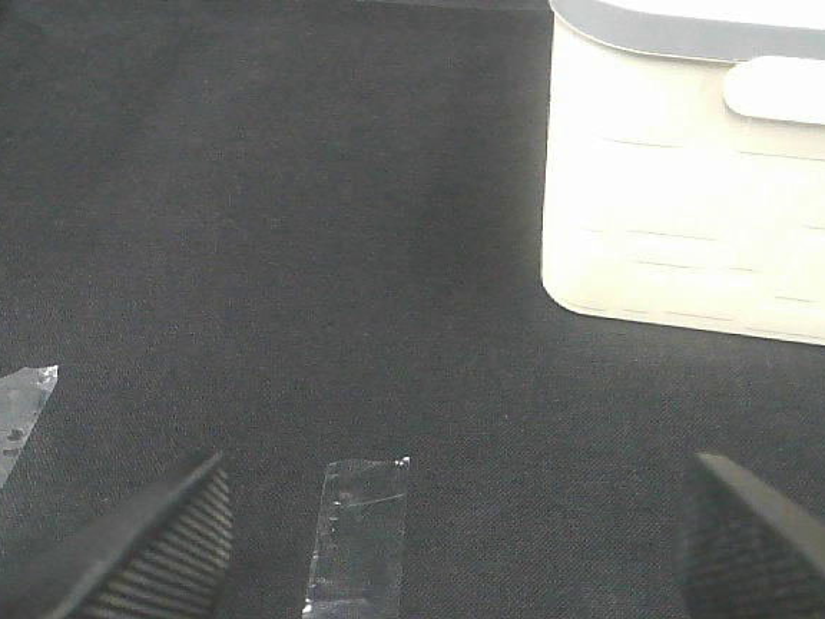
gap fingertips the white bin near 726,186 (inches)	10.7
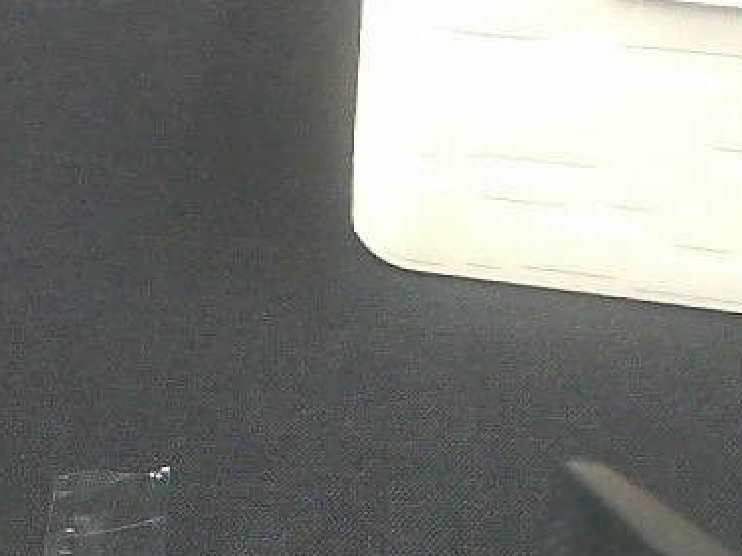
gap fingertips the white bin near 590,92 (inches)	10.6
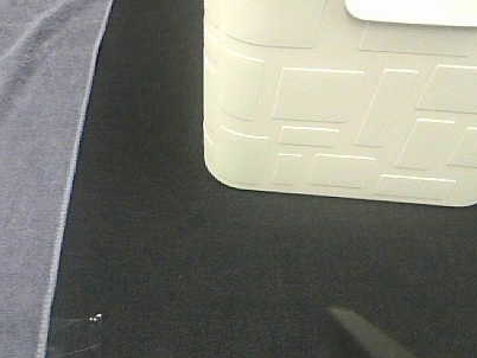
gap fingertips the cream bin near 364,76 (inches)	10.7
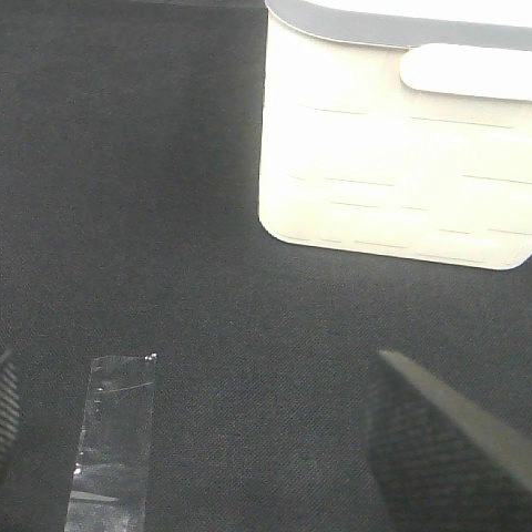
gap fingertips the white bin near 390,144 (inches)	10.6
